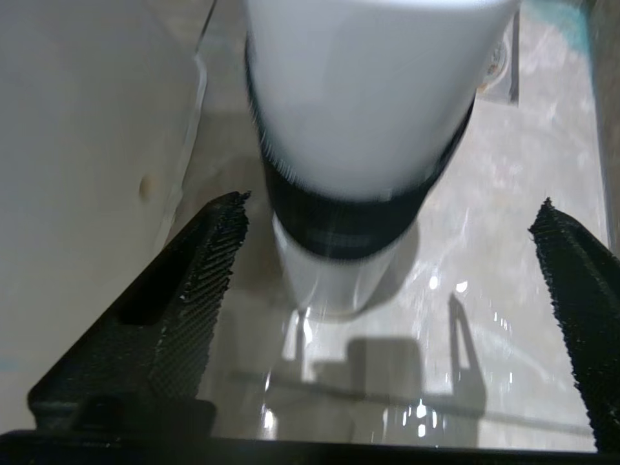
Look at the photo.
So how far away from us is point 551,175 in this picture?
26.2 cm
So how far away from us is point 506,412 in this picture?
21.7 cm
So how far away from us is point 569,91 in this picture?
28.3 cm
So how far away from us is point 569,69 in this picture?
28.9 cm
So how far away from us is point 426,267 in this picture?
24.2 cm
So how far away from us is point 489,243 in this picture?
24.7 cm
